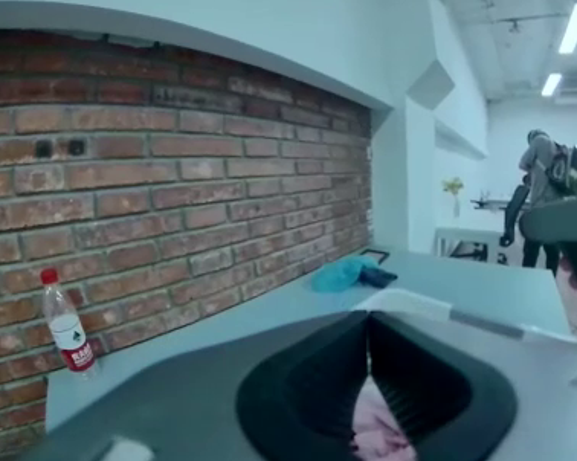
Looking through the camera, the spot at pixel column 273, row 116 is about 68 centimeters away.
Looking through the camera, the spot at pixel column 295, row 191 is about 77 centimeters away.
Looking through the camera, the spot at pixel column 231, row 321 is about 62 centimeters away.
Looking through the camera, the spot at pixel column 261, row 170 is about 69 centimeters away.
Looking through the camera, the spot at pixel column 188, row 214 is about 58 centimeters away.
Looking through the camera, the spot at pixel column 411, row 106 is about 86 centimeters away.
